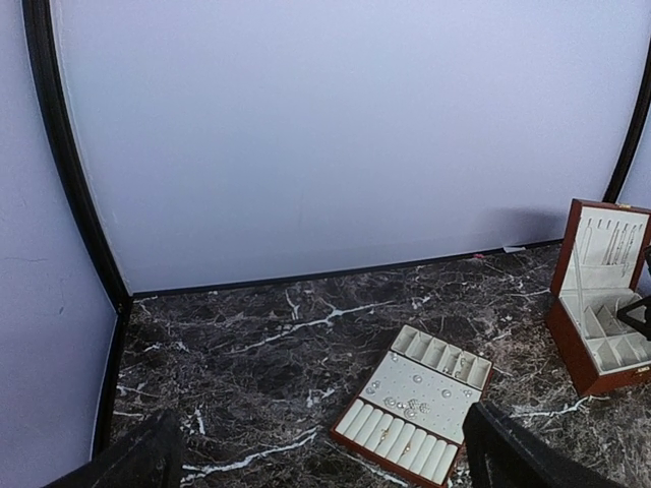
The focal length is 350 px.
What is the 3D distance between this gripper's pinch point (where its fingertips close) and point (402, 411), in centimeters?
35.8

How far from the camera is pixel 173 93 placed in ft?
1.392

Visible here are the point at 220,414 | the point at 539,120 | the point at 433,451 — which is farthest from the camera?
the point at 539,120

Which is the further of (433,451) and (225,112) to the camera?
(225,112)

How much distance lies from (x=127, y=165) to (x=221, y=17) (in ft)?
0.840

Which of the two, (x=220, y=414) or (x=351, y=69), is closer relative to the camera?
(x=220, y=414)

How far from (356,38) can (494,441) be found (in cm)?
49.3

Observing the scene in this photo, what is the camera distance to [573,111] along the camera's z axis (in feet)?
1.827

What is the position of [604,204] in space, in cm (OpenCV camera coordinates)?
(50.0, -7.0, 46.0)

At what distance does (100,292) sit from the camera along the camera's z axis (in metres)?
0.535

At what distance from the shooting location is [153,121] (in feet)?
1.445

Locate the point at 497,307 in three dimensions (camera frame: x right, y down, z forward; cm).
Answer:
(32.9, 11.3, 57.0)

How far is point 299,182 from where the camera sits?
0.549 metres

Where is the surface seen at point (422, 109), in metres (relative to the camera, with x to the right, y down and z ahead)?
(0.169, -0.217, 0.511)

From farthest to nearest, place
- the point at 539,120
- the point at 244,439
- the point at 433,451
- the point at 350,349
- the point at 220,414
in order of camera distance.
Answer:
the point at 539,120 → the point at 350,349 → the point at 220,414 → the point at 244,439 → the point at 433,451

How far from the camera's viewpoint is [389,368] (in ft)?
1.482

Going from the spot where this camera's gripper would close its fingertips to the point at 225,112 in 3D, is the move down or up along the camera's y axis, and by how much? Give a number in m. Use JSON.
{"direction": "up", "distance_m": 0.242}

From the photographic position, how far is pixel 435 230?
0.666 meters

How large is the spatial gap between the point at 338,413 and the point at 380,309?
203mm

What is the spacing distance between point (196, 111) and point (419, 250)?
1.609 feet

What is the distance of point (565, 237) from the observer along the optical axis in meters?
0.489

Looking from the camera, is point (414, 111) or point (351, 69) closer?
point (351, 69)

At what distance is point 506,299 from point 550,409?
0.236 metres

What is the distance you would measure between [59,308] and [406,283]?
57.2 centimetres

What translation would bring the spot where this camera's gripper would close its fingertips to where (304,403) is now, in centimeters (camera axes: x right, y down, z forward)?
(-1.9, 15.6, 34.0)

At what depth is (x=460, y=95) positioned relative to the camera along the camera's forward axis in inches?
19.91

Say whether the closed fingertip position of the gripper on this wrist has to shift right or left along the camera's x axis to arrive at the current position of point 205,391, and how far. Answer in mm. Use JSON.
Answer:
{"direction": "left", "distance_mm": 155}
